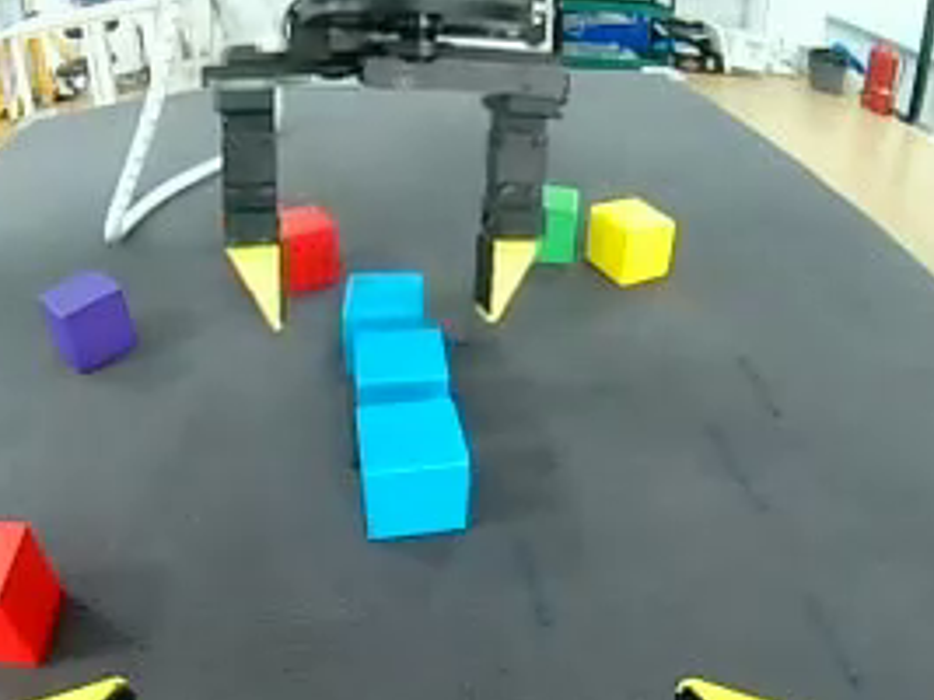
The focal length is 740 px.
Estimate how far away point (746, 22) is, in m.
3.635
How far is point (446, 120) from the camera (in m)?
0.540
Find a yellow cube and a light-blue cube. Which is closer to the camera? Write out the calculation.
Yellow cube: pixel (631, 239), depth ≈ 32.9 cm
Light-blue cube: pixel (414, 449), depth ≈ 21.3 cm
Depths: 21.3 < 32.9
Closer to the camera: light-blue cube
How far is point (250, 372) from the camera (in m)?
0.291
